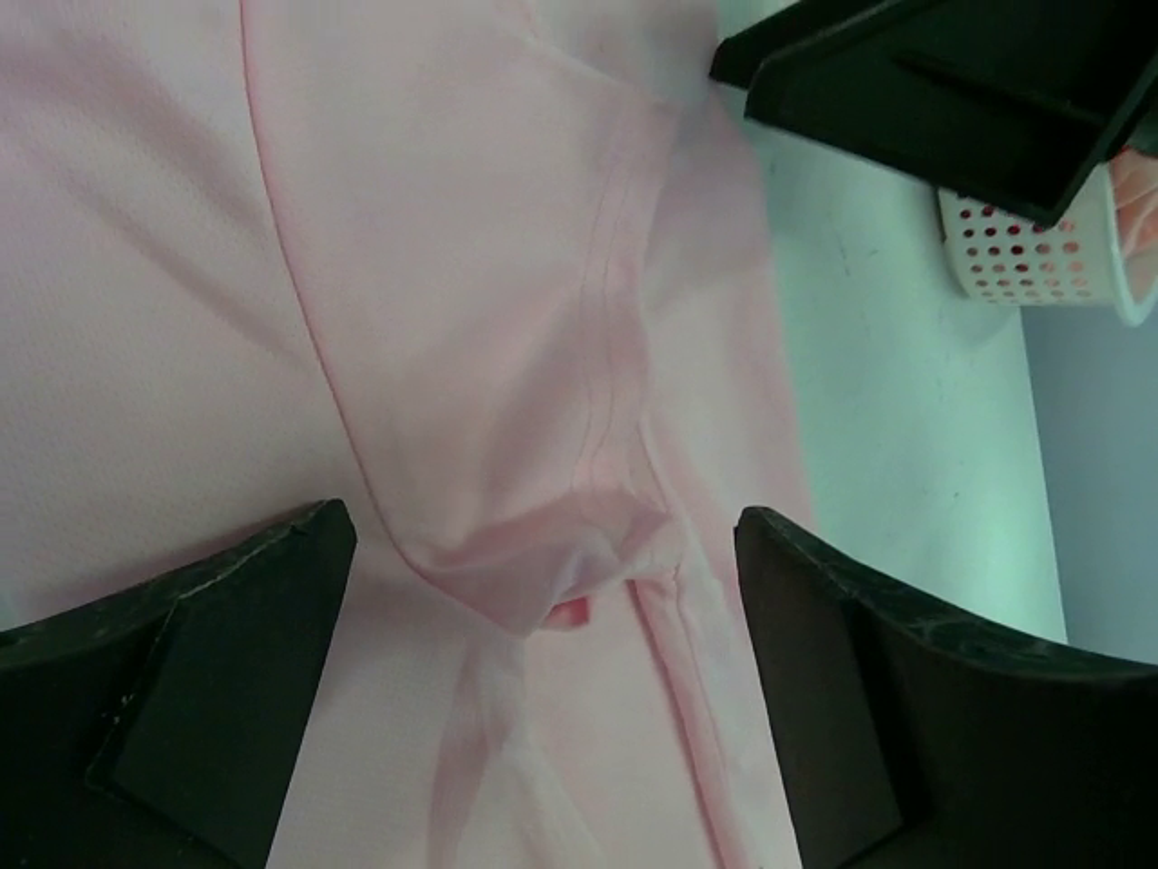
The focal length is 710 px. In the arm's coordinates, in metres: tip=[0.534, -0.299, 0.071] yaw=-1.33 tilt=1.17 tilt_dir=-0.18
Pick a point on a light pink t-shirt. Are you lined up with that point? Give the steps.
Light pink t-shirt: at (451, 236)
Spot straight below the gripper: (438, 521)
Error right in the image ≈ -0.001 m
Error up in the image ≈ 0.072 m
Image right, in the arm's axes = (cos(yaw), sin(yaw)) = (cos(-1.33), sin(-1.33)) = (0.238, -0.971)
Image up, in the arm's axes = (-sin(yaw), cos(yaw)) = (0.971, 0.238)
Move = error right × image right + error up × image up = -0.001 × (0.238, -0.971) + 0.072 × (0.971, 0.238) = (0.070, 0.018) m
New position = tip + move = (0.534, -0.299) + (0.070, 0.018) = (0.604, -0.281) m
Length of the move = √(0.070² + 0.018²) = 0.072 m
Lined up (within 0.02 m)? 0.072 ≥ 0.02, so no
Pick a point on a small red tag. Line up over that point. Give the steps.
Small red tag: at (570, 614)
Spot straight below the gripper: (438, 521)
Error right in the image ≈ 0.048 m
Error up in the image ≈ -0.027 m
Image right, in the arm's axes = (cos(yaw), sin(yaw)) = (cos(-1.33), sin(-1.33)) = (0.238, -0.971)
Image up, in the arm's axes = (-sin(yaw), cos(yaw)) = (0.971, 0.238)
Move = error right × image right + error up × image up = 0.048 × (0.238, -0.971) + (-0.027) × (0.971, 0.238) = (-0.015, -0.053) m
New position = tip + move = (0.534, -0.299) + (-0.015, -0.053) = (0.519, -0.352) m
Length of the move = √((-0.015)² + (-0.053)²) = 0.055 m
Already lined up (within 0.02 m)? 0.055 ≥ 0.02, so no
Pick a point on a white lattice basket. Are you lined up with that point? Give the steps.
White lattice basket: at (1025, 254)
Spot straight below the gripper: (438, 521)
Error right in the image ≈ 0.341 m
Error up in the image ≈ 0.146 m
Image right, in the arm's axes = (cos(yaw), sin(yaw)) = (cos(-1.33), sin(-1.33)) = (0.238, -0.971)
Image up, in the arm's axes = (-sin(yaw), cos(yaw)) = (0.971, 0.238)
Move = error right × image right + error up × image up = 0.341 × (0.238, -0.971) + 0.146 × (0.971, 0.238) = (0.223, -0.296) m
New position = tip + move = (0.534, -0.299) + (0.223, -0.296) = (0.757, -0.595) m
Length of the move = √(0.223² + (-0.296)²) = 0.371 m
Lined up (within 0.02 m)? 0.371 ≥ 0.02, so no
